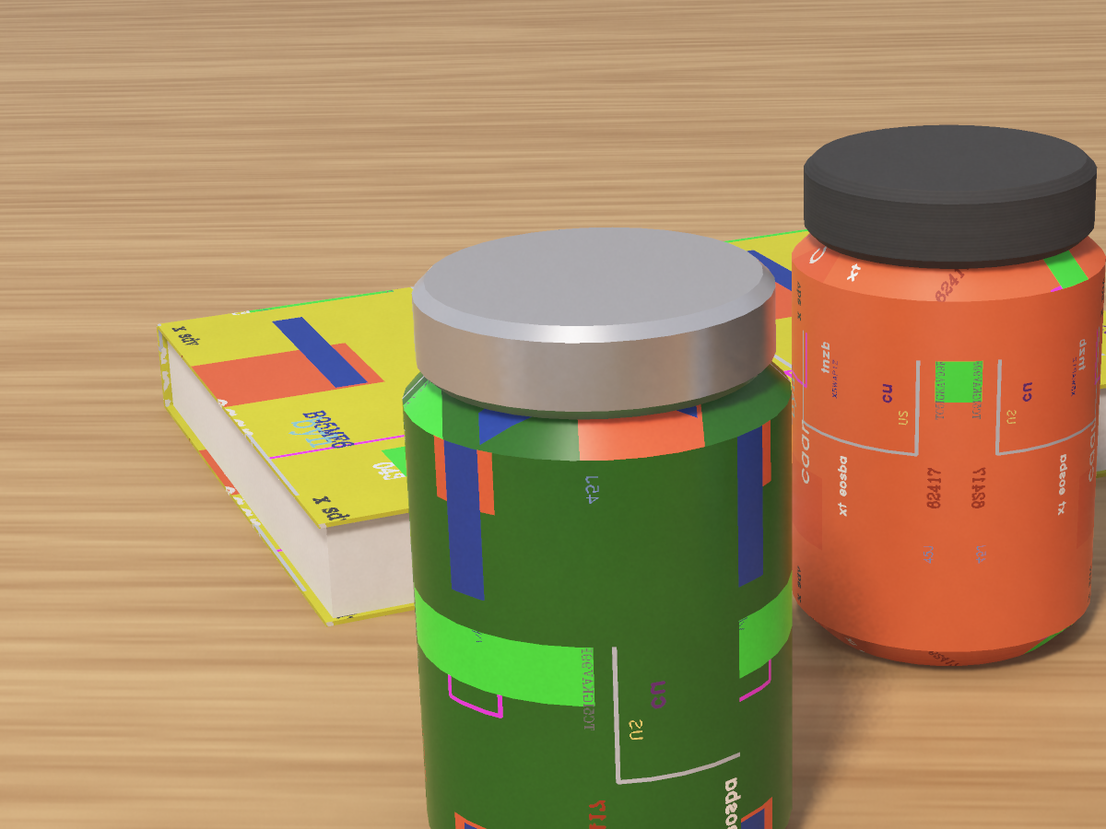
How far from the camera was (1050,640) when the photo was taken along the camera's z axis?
490mm

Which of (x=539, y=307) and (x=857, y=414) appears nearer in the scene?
(x=539, y=307)

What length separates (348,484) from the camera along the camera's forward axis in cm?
52.1

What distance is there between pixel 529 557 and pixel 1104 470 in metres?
0.240

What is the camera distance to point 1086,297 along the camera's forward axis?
0.460 m

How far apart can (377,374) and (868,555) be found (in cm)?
16.1

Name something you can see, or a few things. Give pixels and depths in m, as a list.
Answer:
- jar (946, 391): 0.455 m

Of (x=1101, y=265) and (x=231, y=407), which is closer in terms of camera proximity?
(x=1101, y=265)

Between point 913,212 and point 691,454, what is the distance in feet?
0.328

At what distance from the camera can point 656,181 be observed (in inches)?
33.25

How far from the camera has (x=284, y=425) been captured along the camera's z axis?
557 millimetres

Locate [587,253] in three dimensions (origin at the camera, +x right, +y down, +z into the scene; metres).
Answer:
(0.006, -0.027, 0.400)

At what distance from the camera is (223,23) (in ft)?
3.778

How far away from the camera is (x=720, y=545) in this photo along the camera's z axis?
1.240 feet

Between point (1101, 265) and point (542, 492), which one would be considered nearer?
point (542, 492)

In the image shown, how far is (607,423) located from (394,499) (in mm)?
150

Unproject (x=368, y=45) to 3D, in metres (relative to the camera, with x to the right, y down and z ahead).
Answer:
(-0.083, -0.166, 1.089)

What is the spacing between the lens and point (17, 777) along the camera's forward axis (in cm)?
45.1
